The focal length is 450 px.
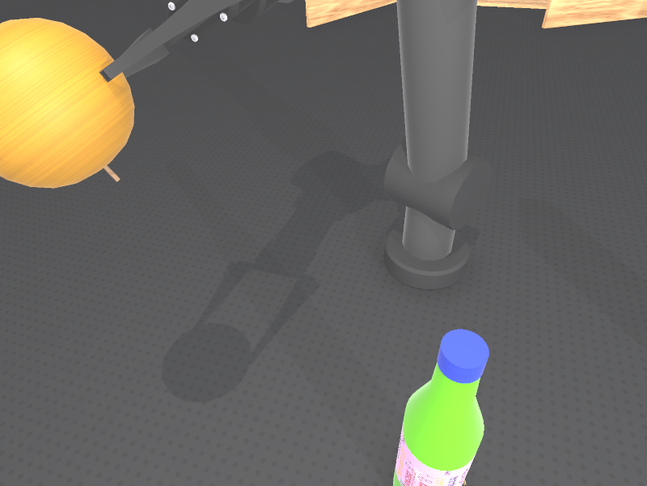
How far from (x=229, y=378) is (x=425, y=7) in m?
0.442

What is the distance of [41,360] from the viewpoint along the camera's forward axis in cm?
56.9

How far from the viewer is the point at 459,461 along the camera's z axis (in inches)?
13.16

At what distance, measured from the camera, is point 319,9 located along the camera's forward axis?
1.511 meters

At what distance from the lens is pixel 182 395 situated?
0.526 metres

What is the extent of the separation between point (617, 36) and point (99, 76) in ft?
5.300

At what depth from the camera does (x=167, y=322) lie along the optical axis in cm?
60.7

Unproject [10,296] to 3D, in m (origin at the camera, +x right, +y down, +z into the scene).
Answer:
(-0.453, 0.077, 0.653)

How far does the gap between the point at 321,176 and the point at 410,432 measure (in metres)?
0.585

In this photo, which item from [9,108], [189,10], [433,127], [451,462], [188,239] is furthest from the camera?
[188,239]

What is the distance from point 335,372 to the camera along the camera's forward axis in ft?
1.777

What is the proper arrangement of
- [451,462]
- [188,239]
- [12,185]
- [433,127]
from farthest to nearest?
1. [12,185]
2. [188,239]
3. [433,127]
4. [451,462]

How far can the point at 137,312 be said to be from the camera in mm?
622

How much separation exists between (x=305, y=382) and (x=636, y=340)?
413 millimetres

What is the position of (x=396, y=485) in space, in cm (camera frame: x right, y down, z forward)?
(6.9, 22.7, 42.3)

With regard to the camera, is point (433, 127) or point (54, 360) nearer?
point (433, 127)

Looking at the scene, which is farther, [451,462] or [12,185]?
[12,185]

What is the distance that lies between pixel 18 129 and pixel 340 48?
1314 mm

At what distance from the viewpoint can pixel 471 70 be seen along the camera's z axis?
44.3cm

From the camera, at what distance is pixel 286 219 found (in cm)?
76.2

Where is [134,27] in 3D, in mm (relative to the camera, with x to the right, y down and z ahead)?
(-670, -761, 1600)

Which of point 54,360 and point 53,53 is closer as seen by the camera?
point 53,53

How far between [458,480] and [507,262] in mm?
381
